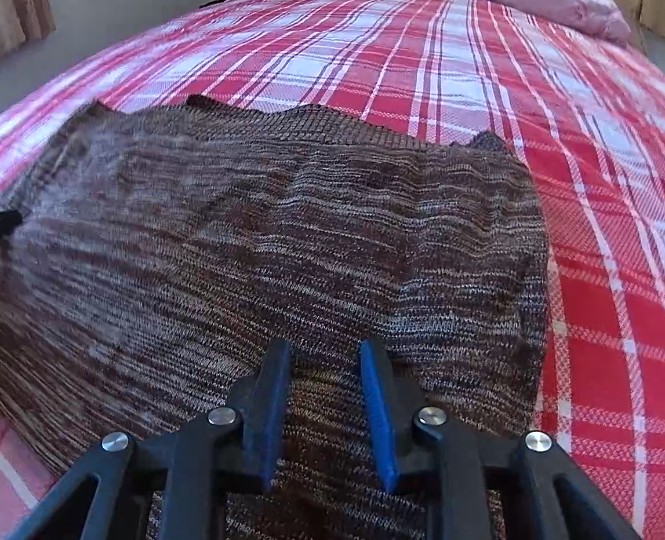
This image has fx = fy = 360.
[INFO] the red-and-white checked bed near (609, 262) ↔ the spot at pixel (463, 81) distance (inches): 9.4
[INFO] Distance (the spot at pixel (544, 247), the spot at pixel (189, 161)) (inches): 7.8
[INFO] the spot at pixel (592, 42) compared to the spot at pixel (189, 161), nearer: spot at pixel (189, 161)
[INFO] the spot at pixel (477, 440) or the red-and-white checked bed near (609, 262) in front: spot at pixel (477, 440)
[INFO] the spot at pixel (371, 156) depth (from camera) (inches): 7.1
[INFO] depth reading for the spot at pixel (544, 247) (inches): 5.3
